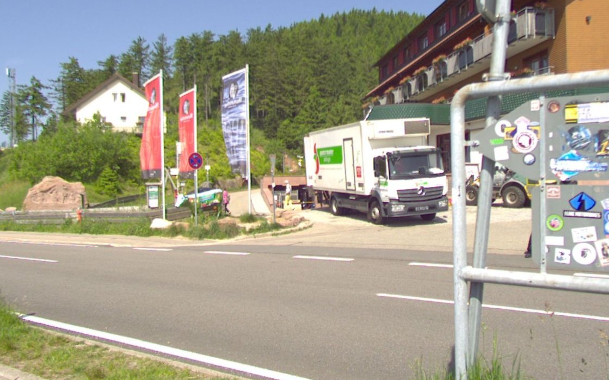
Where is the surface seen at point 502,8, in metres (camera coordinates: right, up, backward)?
(0.82, 0.73, -2.24)

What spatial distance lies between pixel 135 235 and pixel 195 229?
9.59 ft

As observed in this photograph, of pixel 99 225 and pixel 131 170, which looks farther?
pixel 131 170

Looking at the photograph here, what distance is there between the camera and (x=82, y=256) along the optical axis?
48.6 feet

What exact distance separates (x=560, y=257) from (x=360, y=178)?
1027 centimetres

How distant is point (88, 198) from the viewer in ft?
129

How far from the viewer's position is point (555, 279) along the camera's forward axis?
29.1 feet

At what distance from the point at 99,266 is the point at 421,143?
12526 mm

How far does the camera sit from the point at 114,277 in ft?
33.4

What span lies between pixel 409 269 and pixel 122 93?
58.8 metres

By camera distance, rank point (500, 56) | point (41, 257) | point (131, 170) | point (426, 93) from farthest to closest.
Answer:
point (131, 170) > point (426, 93) > point (41, 257) > point (500, 56)

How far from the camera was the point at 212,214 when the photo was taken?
22.4m

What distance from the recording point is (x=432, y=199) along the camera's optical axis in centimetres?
1847

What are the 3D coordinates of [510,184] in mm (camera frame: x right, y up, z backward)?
(8892, 248, -23446)

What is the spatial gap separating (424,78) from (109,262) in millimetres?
38460

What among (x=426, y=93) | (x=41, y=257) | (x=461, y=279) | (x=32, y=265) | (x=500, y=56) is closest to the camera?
(x=500, y=56)

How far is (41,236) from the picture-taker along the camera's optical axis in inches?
934

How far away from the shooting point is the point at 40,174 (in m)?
42.9

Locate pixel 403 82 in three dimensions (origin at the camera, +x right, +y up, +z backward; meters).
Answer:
(8.13, 8.59, -44.57)

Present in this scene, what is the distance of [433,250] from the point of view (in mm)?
13378

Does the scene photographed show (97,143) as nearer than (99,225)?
No

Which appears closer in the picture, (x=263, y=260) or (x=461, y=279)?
(x=461, y=279)

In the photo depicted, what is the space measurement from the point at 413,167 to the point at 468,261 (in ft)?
27.9
